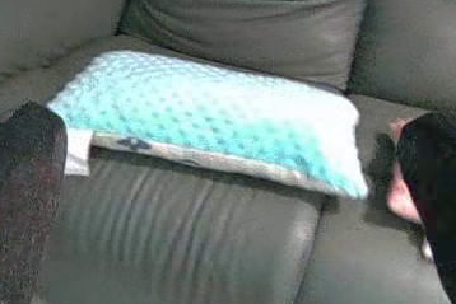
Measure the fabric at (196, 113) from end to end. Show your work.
True span ≈ 41.9 cm
Endpoints: (66, 87), (354, 146)
Apparent span = √((354 - 66)² + (146 - 87)²) = 294 px
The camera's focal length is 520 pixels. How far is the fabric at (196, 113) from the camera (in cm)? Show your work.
Distance from the camera = focal length × true span / apparent span = 520 × 41.9 / 294 = 74.1 cm
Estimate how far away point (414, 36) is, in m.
1.008
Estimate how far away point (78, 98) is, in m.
0.741
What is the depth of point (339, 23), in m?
1.063
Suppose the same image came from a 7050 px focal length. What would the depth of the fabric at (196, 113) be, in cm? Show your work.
Distance from the camera = focal length × true span / apparent span = 7050 × 41.9 / 294 = 1004.7 cm
